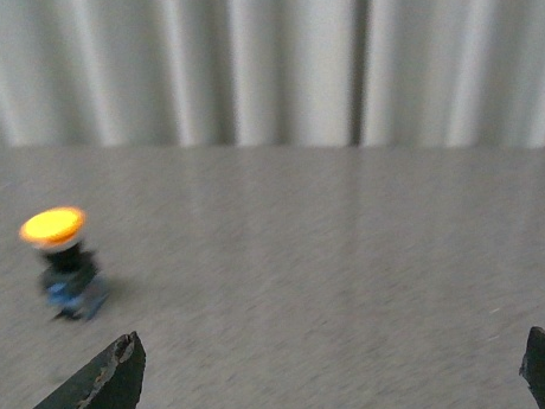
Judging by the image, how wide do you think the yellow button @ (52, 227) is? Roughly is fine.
~4 cm
